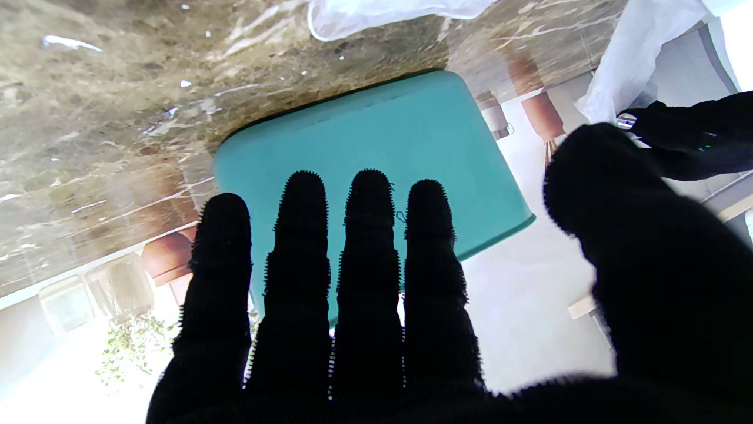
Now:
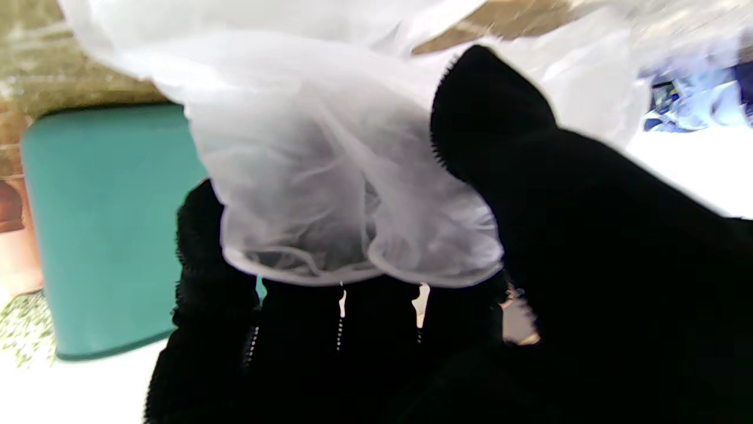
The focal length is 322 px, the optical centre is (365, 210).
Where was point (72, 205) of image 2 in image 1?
[260, 208]
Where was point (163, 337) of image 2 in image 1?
hidden
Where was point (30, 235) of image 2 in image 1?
hidden
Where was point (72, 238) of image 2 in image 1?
[264, 236]
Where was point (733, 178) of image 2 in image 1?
out of view
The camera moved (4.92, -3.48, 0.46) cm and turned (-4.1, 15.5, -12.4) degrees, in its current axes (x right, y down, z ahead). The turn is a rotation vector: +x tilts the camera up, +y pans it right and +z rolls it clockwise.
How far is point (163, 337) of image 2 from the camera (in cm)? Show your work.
Match in image 1: hidden, so can't triangulate
Depth by eye ≈ 19.6 cm
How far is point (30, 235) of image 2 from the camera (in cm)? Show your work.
Match in image 1: hidden, so can't triangulate
Depth by eye ≈ 45.0 cm
